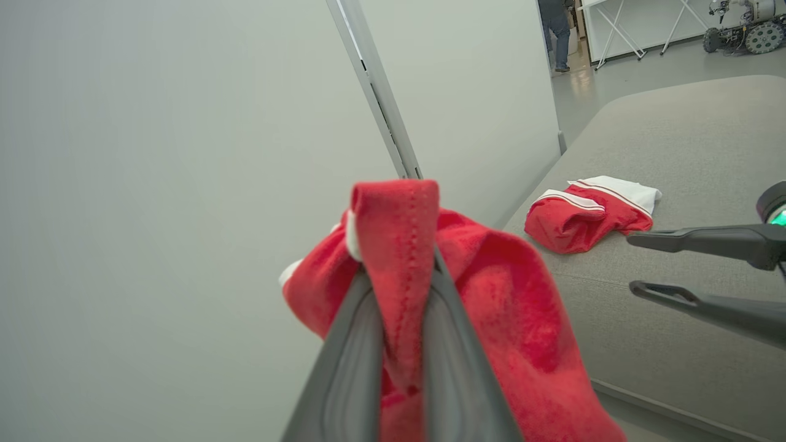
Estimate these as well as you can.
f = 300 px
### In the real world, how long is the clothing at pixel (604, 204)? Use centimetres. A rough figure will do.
23 centimeters

